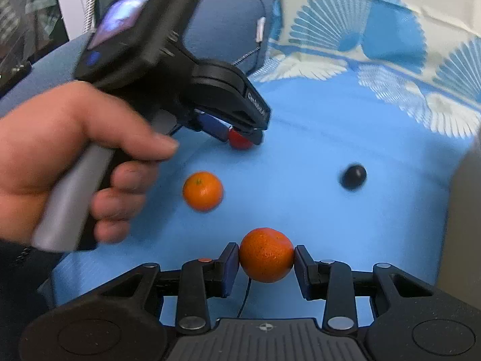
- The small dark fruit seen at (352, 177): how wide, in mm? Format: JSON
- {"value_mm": 31}
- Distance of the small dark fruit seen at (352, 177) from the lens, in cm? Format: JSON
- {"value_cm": 24.3}
